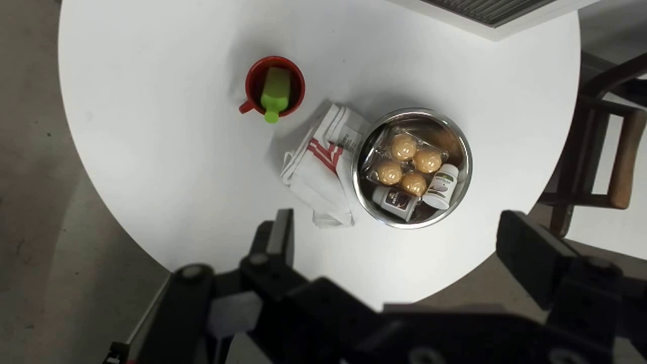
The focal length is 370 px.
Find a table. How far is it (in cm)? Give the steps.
Location: (166, 151)
Edges: (79, 154), (559, 154)
Span in the image = 559 - 79 = 480 px
True span: about 86.4 cm
Distance from the camera = focal length * true span / span in the image = 370 * 86.4 / 480 = 66.6 cm
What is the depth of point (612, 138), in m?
1.173
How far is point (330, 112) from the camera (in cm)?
63.8
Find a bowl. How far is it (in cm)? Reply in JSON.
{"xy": [449, 134], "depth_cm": 60.5}
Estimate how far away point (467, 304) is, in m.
1.684
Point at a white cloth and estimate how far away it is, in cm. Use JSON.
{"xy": [318, 188], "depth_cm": 65.2}
